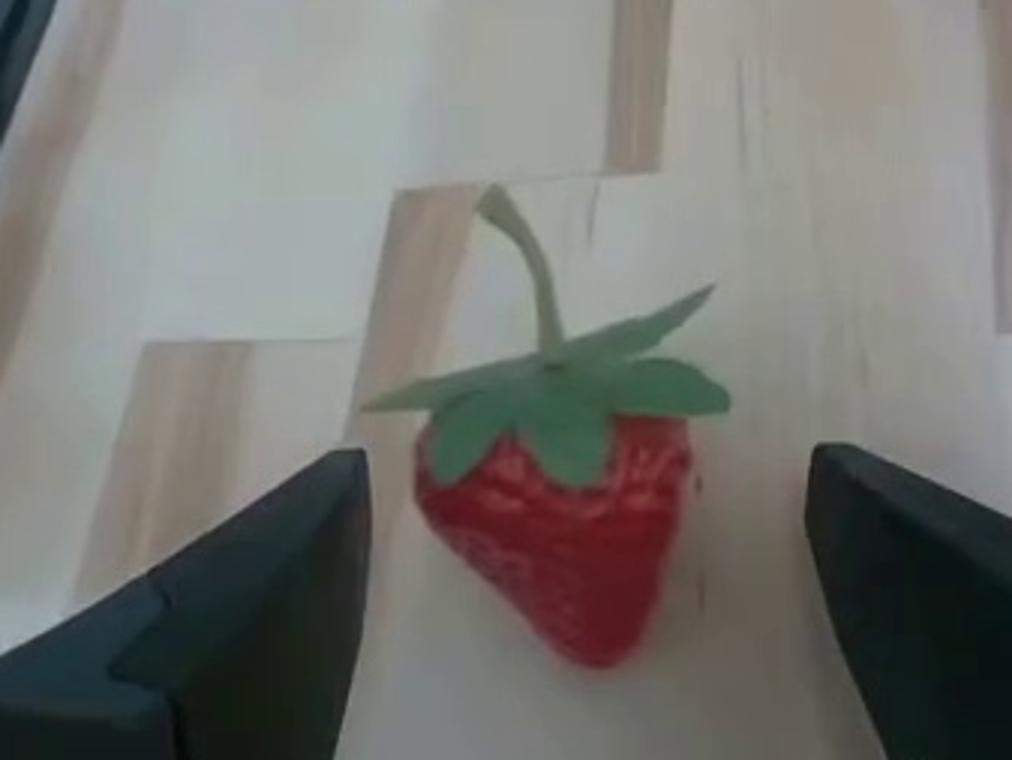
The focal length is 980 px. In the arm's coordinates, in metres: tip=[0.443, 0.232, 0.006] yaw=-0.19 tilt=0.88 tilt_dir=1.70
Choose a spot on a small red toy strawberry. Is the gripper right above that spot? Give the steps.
Small red toy strawberry: pixel (557, 515)
Spot straight below the gripper: (594, 481)
Gap right in the image ≈ 0.001 m
Gap up in the image ≈ -0.009 m
Image right, in the arm's axes = (cos(yaw), sin(yaw)) = (cos(-0.19), sin(-0.19)) = (0.982, -0.189)
Image up, in the arm's axes = (-sin(yaw), cos(yaw)) = (0.189, 0.982)
Move = gap right · image right + gap up · image up = 0.001 · (0.982, -0.189) + (-0.009) · (0.189, 0.982) = (-0.001, -0.009) m
Goal = tip + move = (0.443, 0.232) + (-0.001, -0.009) = (0.442, 0.223) m
Distance to move = √((-0.001)² + (-0.009)²) = 0.009 m
Lined up (within 0.02 m)? 0.009 < 0.02, so yes
